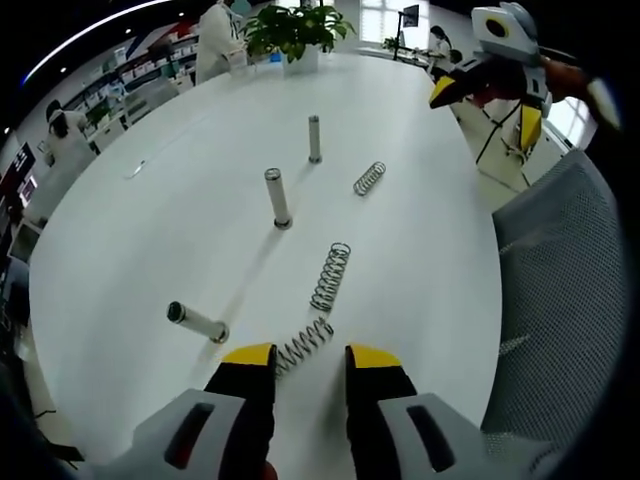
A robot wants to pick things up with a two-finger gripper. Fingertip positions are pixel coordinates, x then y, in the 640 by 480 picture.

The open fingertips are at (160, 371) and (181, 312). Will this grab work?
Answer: No

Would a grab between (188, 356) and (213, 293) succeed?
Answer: Yes

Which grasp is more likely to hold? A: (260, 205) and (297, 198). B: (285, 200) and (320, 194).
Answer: A

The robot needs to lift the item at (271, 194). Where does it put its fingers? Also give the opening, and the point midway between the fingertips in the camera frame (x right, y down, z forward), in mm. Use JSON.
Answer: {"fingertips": [[261, 206], [296, 198]], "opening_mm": 29, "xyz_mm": [-29, -38, 166]}

